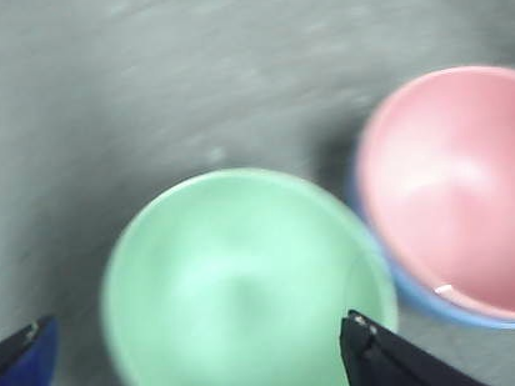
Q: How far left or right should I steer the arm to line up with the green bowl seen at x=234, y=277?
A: right 22 mm
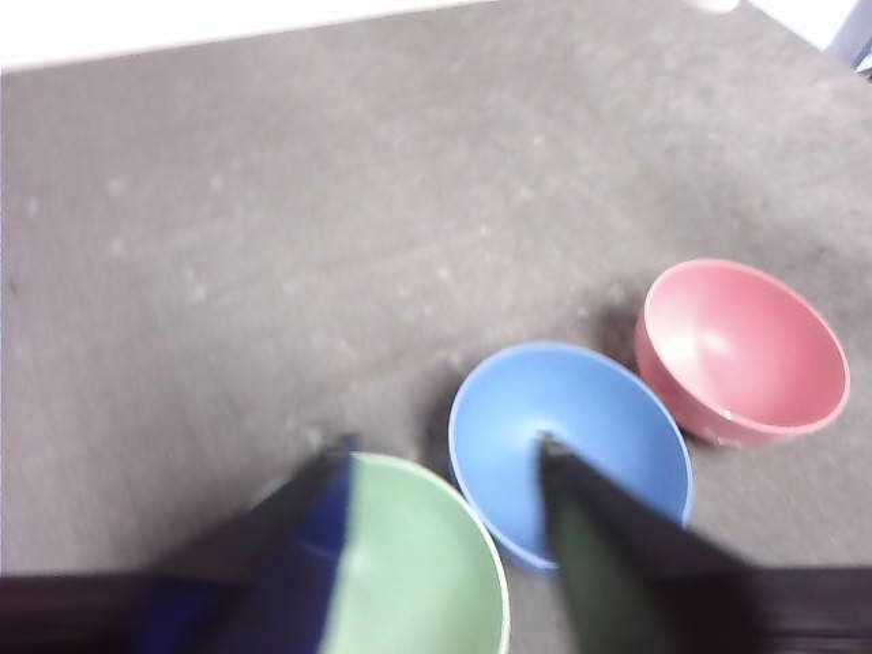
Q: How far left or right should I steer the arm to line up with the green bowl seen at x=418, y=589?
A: left 16 mm
